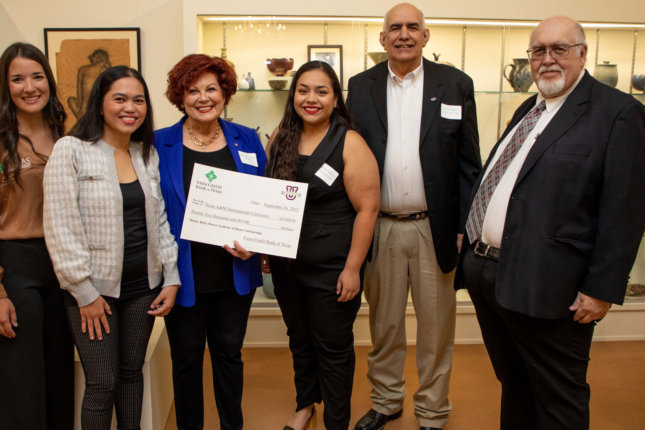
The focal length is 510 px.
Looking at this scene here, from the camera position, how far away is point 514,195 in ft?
6.17

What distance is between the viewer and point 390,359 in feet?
8.88

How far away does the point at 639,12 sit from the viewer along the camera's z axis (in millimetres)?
3660

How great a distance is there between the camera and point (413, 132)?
2455mm

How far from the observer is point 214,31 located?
11.7 feet

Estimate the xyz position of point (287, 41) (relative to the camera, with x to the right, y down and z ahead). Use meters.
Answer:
(-0.25, -1.24, 3.63)

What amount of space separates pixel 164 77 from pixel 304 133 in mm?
2276

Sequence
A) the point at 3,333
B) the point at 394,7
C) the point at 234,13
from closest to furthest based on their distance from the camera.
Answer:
the point at 3,333
the point at 394,7
the point at 234,13

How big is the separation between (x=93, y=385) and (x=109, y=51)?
2.91 metres

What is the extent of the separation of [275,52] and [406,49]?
4.89ft

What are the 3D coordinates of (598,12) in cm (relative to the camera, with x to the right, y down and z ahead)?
(191, -141, 362)

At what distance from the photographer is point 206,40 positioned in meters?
3.57

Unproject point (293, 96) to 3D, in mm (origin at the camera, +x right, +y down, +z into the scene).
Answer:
(-127, -516, 2218)

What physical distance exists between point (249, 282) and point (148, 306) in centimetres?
43

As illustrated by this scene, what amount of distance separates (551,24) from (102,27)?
341cm

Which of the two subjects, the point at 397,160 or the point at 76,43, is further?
the point at 76,43

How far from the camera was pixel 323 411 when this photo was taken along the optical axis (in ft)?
9.18

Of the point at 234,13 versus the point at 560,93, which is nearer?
the point at 560,93

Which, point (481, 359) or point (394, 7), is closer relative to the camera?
point (394, 7)

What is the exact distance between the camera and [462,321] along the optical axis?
12.9ft

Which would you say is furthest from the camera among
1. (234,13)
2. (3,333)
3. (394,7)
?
(234,13)

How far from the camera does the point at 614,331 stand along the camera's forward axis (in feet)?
13.2

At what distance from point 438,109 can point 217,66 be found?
1.05 meters
